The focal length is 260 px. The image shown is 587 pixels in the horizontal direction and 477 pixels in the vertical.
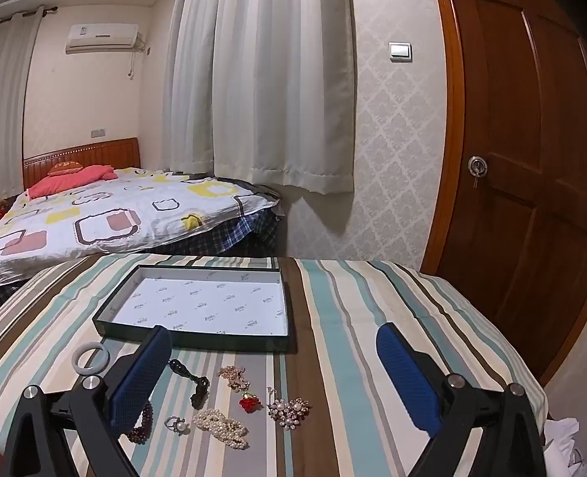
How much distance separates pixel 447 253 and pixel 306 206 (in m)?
0.649

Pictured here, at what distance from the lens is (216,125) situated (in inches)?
50.49

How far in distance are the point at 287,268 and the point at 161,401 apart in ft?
1.375

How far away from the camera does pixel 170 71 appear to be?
145.2 centimetres

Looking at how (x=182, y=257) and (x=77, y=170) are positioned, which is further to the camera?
(x=77, y=170)

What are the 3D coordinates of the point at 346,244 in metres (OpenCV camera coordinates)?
(0.228, 0.025, 1.083)

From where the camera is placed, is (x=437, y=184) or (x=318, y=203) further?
(x=318, y=203)

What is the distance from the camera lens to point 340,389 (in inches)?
11.58

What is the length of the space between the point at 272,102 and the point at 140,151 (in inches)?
85.29

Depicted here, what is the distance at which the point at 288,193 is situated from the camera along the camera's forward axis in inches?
47.52

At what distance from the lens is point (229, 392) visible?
27.5 cm

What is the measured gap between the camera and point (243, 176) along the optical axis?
4.060 feet

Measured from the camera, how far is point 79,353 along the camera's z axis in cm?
26.2

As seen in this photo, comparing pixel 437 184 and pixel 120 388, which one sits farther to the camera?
pixel 437 184

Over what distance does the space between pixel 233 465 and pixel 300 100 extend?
3.647 ft

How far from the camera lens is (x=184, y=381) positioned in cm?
27.8

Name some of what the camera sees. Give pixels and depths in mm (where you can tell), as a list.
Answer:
- red rose brooch (250, 403): 253 mm
- striped cloth (342, 347): 373 mm
- wooden door (529, 181)
- pearl string (222, 428)
- dark cord pendant (201, 391)
- shallow dark box (114, 312): 376 mm

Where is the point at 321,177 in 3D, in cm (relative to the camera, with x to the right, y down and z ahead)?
(10.9, -23.6, 95.7)
